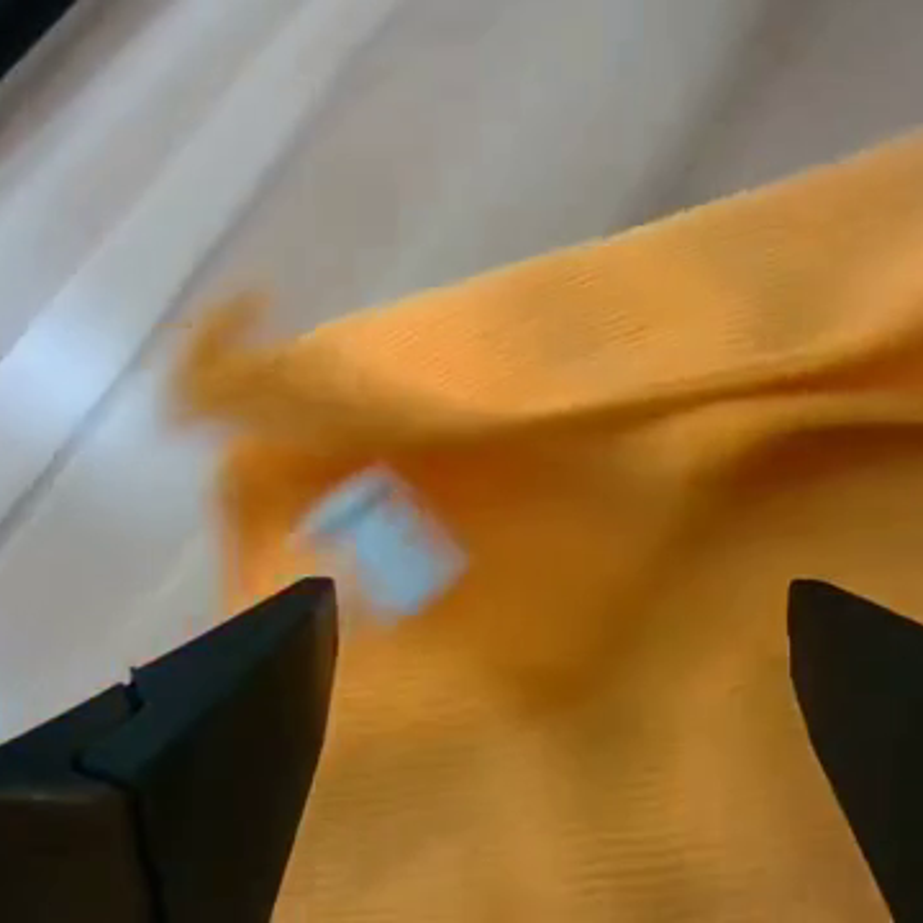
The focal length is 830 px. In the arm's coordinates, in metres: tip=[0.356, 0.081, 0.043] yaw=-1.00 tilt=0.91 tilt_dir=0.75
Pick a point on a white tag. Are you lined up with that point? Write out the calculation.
White tag: at (414, 549)
Going straight down, the gripper lands at: (592, 678)
Gap right in the image ≈ -0.028 m
Gap up in the image ≈ 0.021 m
Image right, in the arm's axes = (cos(yaw), sin(yaw)) = (cos(-1.00), sin(-1.00)) = (0.540, -0.841)
Image up, in the arm's axes = (-sin(yaw), cos(yaw)) = (0.841, 0.540)
Move = gap right × image right + gap up × image up = -0.028 × (0.540, -0.841) + 0.021 × (0.841, 0.540) = (0.003, 0.035) m
New position = tip + move = (0.356, 0.081) + (0.003, 0.035) = (0.359, 0.116) m
Length of the move = √(0.003² + 0.035²) = 0.035 m
Lined up (within 0.02 m)? 0.035 ≥ 0.02, so no
